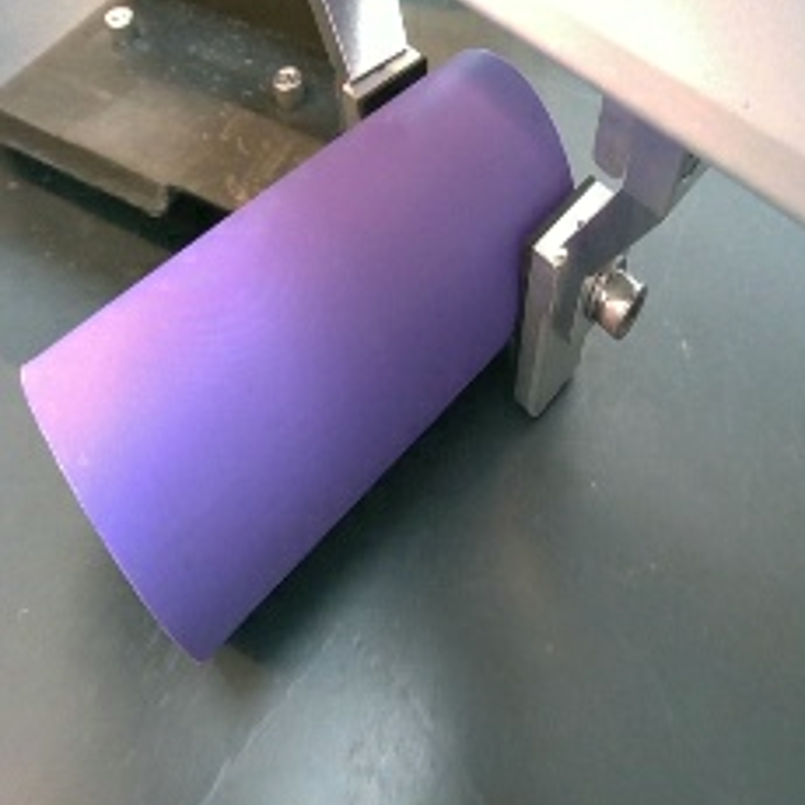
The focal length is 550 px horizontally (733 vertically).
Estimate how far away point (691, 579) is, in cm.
11.9
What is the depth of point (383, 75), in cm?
12.9
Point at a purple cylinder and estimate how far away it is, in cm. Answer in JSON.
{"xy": [218, 418], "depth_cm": 8.8}
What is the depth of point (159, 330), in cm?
8.9
